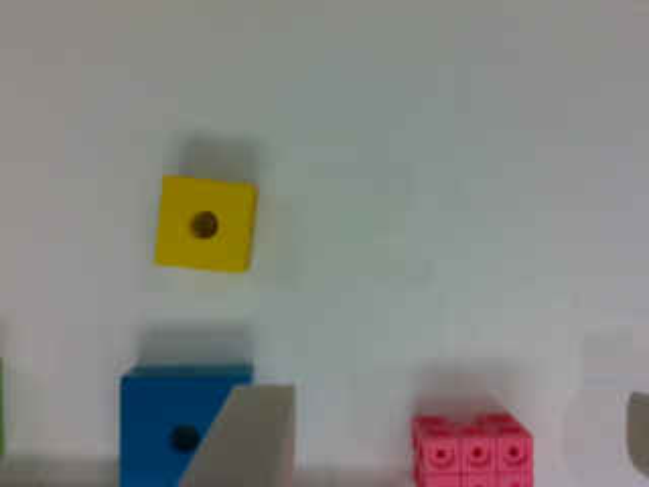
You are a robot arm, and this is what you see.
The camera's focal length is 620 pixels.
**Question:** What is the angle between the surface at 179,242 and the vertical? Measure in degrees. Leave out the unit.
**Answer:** 88

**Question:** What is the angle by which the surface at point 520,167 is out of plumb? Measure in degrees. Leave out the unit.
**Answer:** 90

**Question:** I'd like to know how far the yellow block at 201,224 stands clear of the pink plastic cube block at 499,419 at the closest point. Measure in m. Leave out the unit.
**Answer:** 0.161

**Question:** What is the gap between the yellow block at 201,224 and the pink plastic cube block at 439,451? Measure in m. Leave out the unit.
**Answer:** 0.131

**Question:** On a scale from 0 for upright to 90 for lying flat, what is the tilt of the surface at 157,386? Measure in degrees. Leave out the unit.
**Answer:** 90

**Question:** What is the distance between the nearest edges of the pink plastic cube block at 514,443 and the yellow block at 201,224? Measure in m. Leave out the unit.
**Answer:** 0.160

